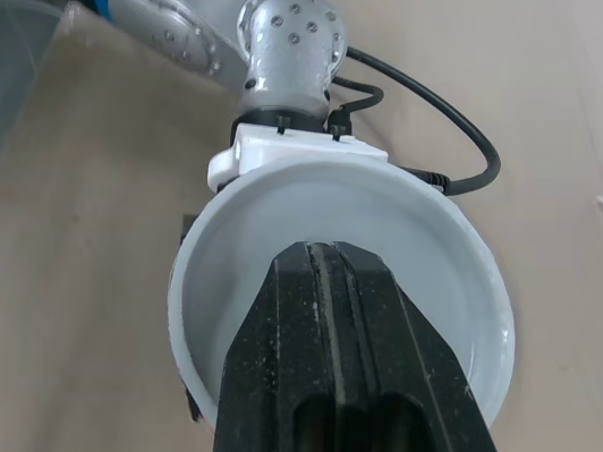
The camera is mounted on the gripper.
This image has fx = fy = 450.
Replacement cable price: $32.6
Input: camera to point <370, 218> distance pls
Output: 10.2 cm
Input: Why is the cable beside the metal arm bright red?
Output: It isn't red; it's black.
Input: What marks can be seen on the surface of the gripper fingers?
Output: The gripper fingers are dotted with small pale specks.
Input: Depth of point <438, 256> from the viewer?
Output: 10.1 cm
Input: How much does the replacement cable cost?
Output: The replacement cable costs $32.6.
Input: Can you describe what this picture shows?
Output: Dark gripper fingers point at a round white dish-like object, with a silver robot arm and a curved cable behind it, above a tan surface.
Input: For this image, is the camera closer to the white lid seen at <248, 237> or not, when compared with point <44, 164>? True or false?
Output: true
